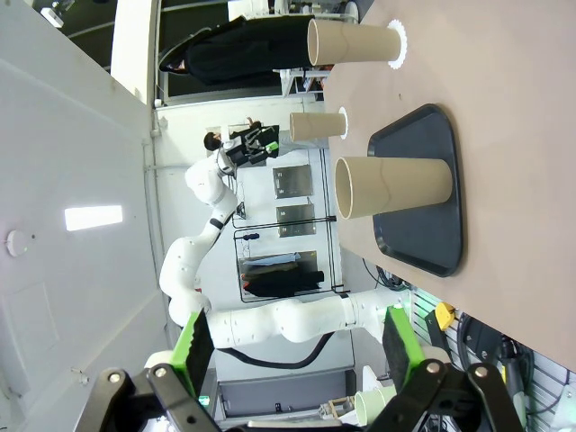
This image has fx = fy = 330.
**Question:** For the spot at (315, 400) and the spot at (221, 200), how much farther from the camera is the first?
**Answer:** Measured from the camera, the spot at (315, 400) sits behind the spot at (221, 200) by 11.2 ft.

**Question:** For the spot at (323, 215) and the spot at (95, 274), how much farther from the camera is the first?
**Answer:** Measured from the camera, the spot at (323, 215) sits behind the spot at (95, 274) by 5.7 ft.

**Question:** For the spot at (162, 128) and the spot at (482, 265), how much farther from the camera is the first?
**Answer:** Measured from the camera, the spot at (162, 128) sits behind the spot at (482, 265) by 13.5 ft.

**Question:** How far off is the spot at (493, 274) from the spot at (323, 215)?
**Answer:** The vector from the spot at (323, 215) to the spot at (493, 274) has a length of 13.3 ft.

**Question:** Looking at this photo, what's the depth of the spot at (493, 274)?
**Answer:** The spot at (493, 274) sits 1.2 ft from the camera.

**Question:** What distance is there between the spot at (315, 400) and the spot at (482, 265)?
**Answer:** From the spot at (315, 400) to the spot at (482, 265) it is 16.0 ft.

